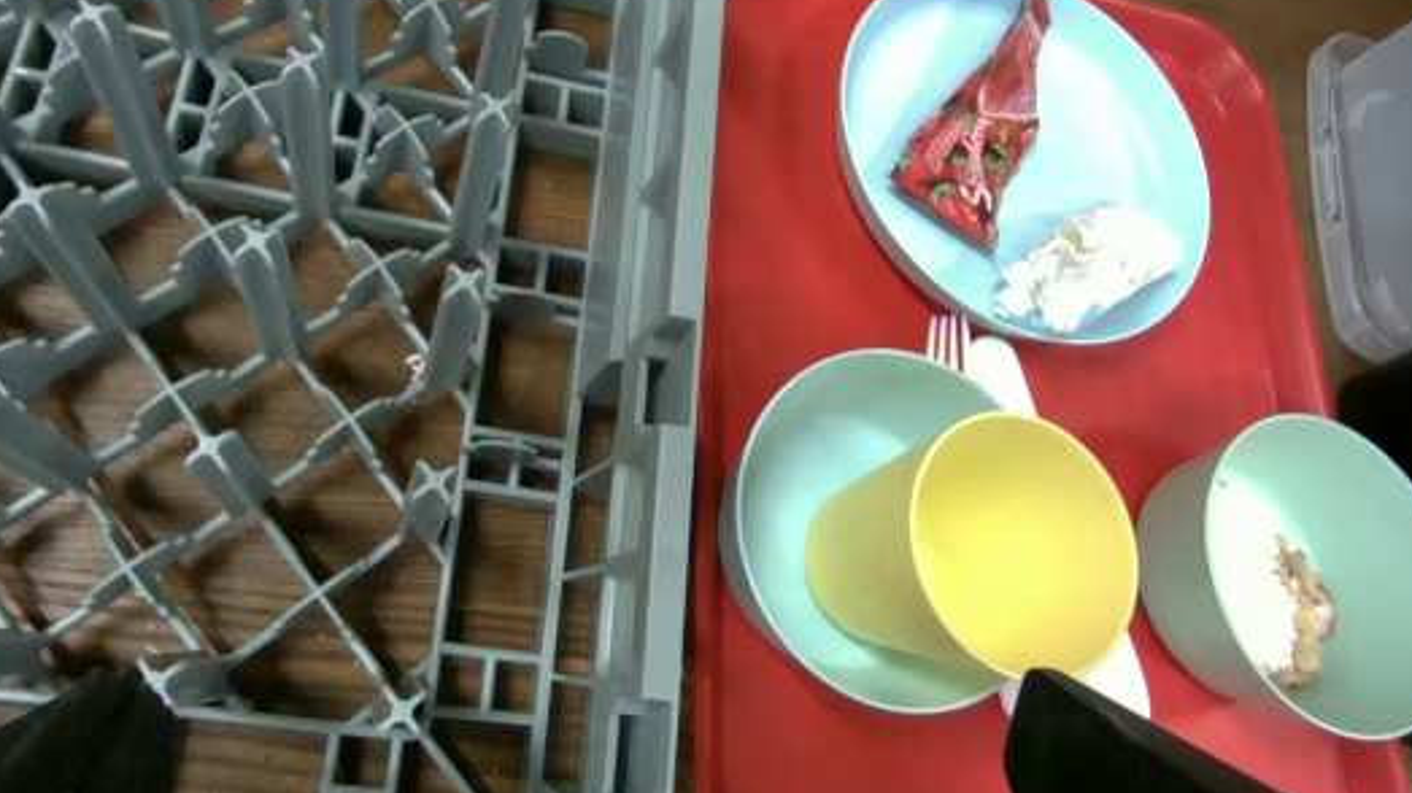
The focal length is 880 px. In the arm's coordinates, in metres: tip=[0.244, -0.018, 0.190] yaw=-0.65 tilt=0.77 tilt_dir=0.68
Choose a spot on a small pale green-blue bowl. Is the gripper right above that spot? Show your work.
Small pale green-blue bowl: pixel (1348, 505)
Where the gripper would land: (448, 679)
Offset right in the picture ≈ 0.364 m
Offset up in the picture ≈ 0.068 m
Picture right, in the arm's axes = (cos(yaw), sin(yaw)) = (cos(-0.65), sin(-0.65)) = (0.796, -0.605)
Picture up, in the arm's axes = (-sin(yaw), cos(yaw)) = (0.605, 0.796)
Move = offset right × picture right + offset up × picture up = 0.364 × (0.796, -0.605) + 0.068 × (0.605, 0.796) = (0.331, -0.166) m
New position = tip + move = (0.244, -0.018) + (0.331, -0.166) = (0.575, -0.184) m
Length of the move = √(0.331² + (-0.166)²) = 0.370 m
Lined up (within 0.02 m)? 0.370 ≥ 0.02, so no
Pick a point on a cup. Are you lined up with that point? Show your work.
Cup: pixel (970, 554)
Where the gripper would land: (448, 679)
Offset right in the picture ≈ 0.168 m
Offset up in the picture ≈ 0.041 m
Picture right, in the arm's axes = (cos(yaw), sin(yaw)) = (cos(-0.65), sin(-0.65)) = (0.796, -0.605)
Picture up, in the arm's axes = (-sin(yaw), cos(yaw)) = (0.605, 0.796)
Move = offset right × picture right + offset up × picture up = 0.168 × (0.796, -0.605) + 0.041 × (0.605, 0.796) = (0.159, -0.069) m
New position = tip + move = (0.244, -0.018) + (0.159, -0.069) = (0.403, -0.087) m
Length of the move = √(0.159² + (-0.069)²) = 0.173 m
Lined up (within 0.02 m)? 0.173 ≥ 0.02, so no
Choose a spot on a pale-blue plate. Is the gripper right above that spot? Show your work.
Pale-blue plate: pixel (1119, 147)
Where the gripper would land: (448, 679)
Offset right in the picture ≈ 0.303 m
Offset up in the picture ≈ 0.241 m
Picture right, in the arm's axes = (cos(yaw), sin(yaw)) = (cos(-0.65), sin(-0.65)) = (0.796, -0.605)
Picture up, in the arm's axes = (-sin(yaw), cos(yaw)) = (0.605, 0.796)
Move = offset right × picture right + offset up × picture up = 0.303 × (0.796, -0.605) + 0.241 × (0.605, 0.796) = (0.387, 0.009) m
New position = tip + move = (0.244, -0.018) + (0.387, 0.009) = (0.631, -0.009) m
Length of the move = √(0.387² + 0.009²) = 0.387 m
Lined up (within 0.02 m)? 0.387 ≥ 0.02, so no
